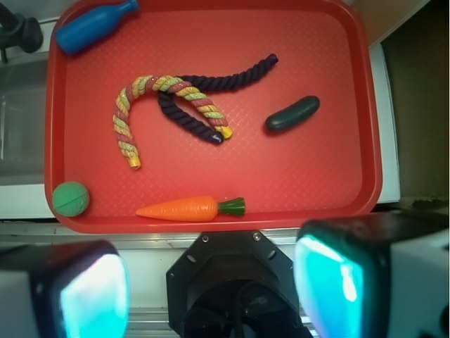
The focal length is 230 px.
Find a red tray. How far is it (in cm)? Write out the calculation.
Location: (376, 141)
Endpoints: (46, 116), (376, 116)
Apparent span = 376 - 46 = 330 px
Real span ≈ 40.6 cm
Depth = focal length · real span / apparent span = 230 · 40.6 / 330 = 28.3 cm
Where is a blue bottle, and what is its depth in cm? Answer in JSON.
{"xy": [92, 27], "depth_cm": 26.6}
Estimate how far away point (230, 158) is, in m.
0.282
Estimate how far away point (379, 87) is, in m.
0.294
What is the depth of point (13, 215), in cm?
27.4
